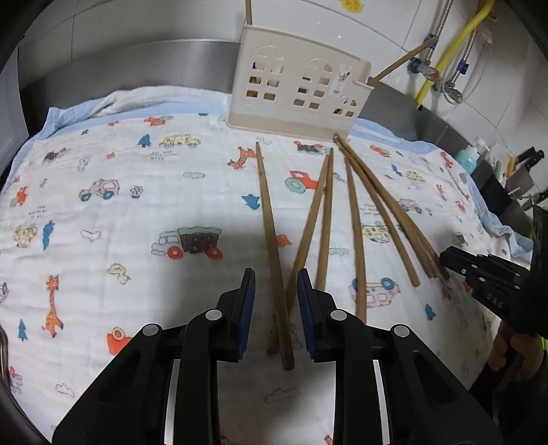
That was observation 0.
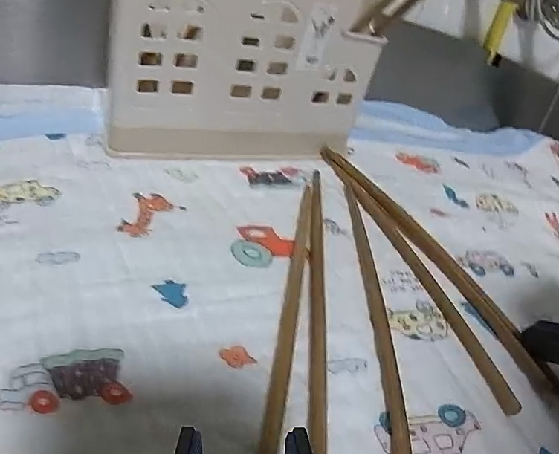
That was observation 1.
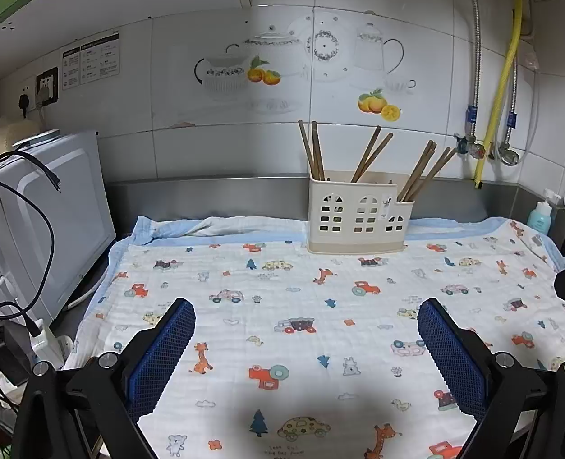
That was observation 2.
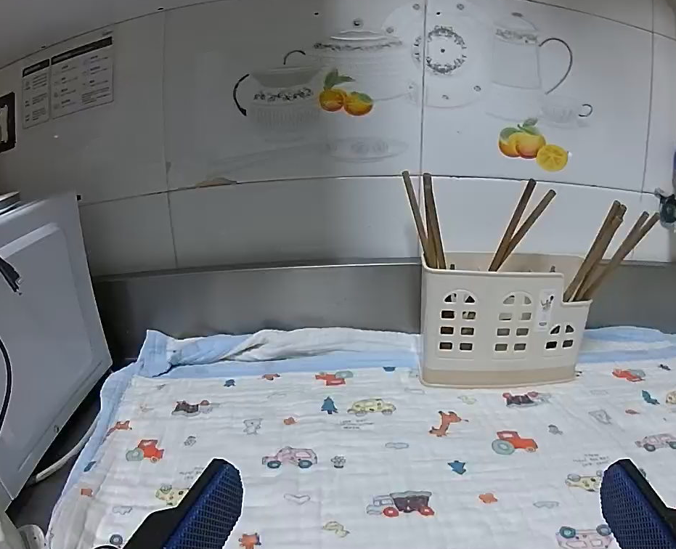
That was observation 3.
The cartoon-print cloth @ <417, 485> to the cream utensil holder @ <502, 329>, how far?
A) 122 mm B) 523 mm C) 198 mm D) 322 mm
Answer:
C) 198 mm
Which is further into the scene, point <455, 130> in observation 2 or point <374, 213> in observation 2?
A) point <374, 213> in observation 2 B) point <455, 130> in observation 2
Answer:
B) point <455, 130> in observation 2
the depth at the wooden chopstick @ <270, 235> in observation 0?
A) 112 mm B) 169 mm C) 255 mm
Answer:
B) 169 mm
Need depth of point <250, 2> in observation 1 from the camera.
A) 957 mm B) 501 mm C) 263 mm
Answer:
C) 263 mm
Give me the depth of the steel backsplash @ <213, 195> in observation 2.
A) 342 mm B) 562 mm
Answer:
B) 562 mm
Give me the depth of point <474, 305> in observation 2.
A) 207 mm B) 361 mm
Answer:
B) 361 mm
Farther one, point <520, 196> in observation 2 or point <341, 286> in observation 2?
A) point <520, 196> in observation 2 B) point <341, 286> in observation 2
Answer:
A) point <520, 196> in observation 2
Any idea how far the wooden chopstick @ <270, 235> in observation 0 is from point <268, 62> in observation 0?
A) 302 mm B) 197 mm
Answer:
B) 197 mm
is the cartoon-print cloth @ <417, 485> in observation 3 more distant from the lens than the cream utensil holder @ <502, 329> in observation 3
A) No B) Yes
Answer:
A) No
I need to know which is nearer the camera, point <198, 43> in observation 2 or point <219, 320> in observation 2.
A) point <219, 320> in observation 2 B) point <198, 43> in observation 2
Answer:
A) point <219, 320> in observation 2
